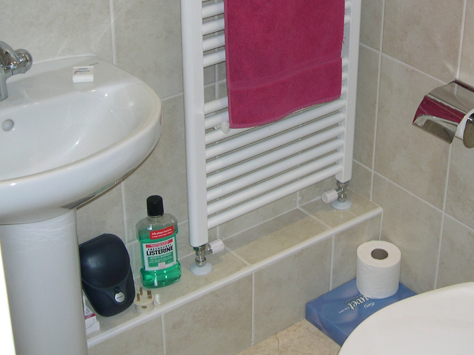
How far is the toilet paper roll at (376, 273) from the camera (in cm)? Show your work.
Endpoints: (378, 240), (378, 298)
Actual size: about 15.4 cm
Size in pixels = 298 - 240 = 58 px
Focal length: about 900 px
Depth = focal length * actual size / size in pixels = 900 * 15.4 / 58 = 239.0 cm
